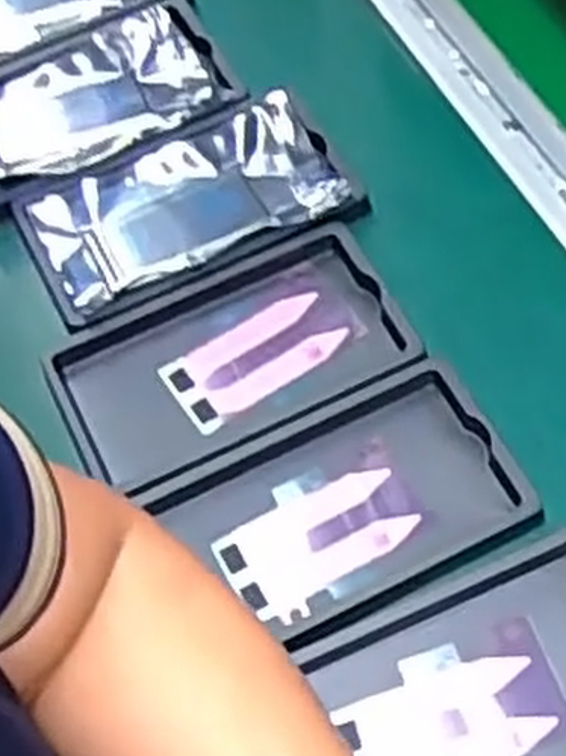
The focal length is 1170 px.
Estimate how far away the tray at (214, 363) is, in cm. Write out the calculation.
Opposite edges: (76, 433), (380, 286)
Actual size: about 15.7 cm
Apparent size = sqrt((380 - 76)^2 + (433 - 286)^2) = 338 px
Distance from the camera = focal length * actual size / apparent size = 1170 * 15.7 / 338 = 54.3 cm
